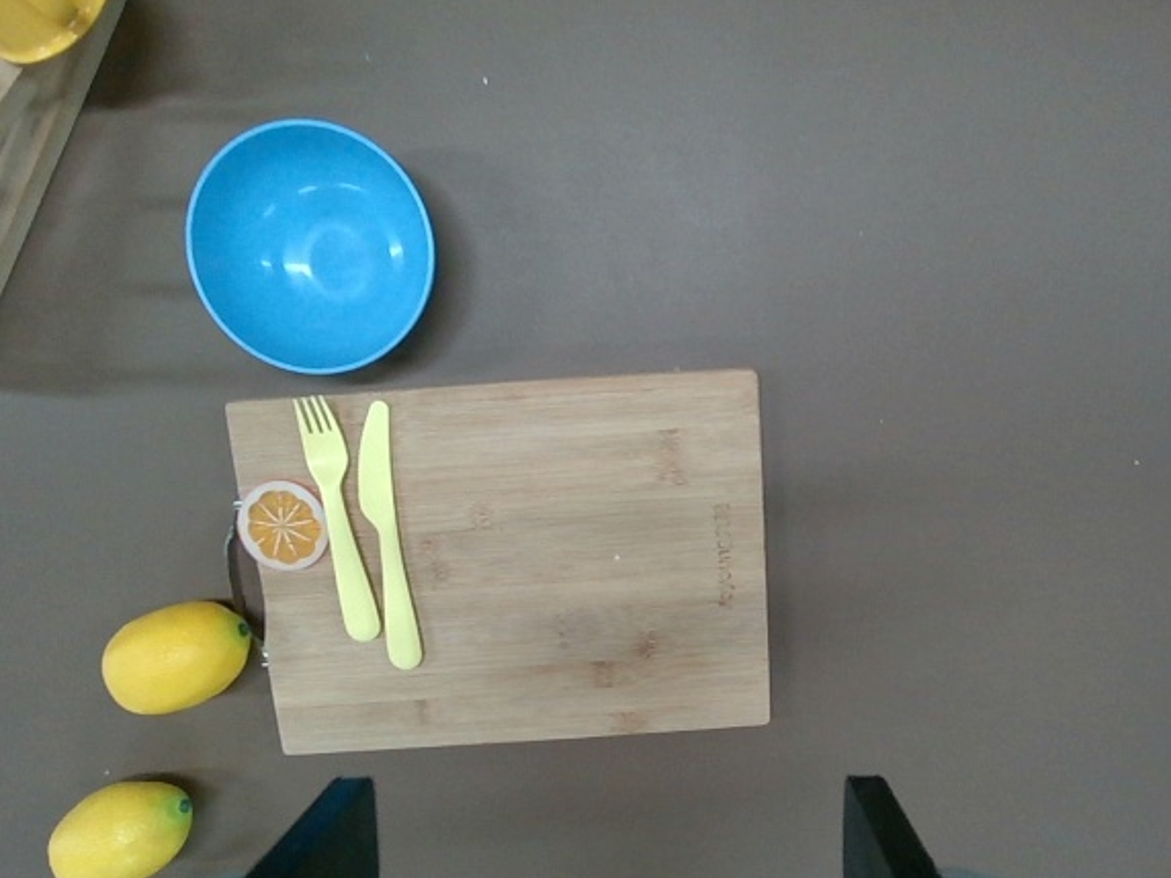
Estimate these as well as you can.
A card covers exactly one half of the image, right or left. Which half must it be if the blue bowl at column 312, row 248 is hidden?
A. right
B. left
B
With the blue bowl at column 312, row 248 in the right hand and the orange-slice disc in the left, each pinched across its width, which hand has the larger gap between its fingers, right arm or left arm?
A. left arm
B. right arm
B
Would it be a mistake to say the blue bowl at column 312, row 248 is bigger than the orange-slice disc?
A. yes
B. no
B
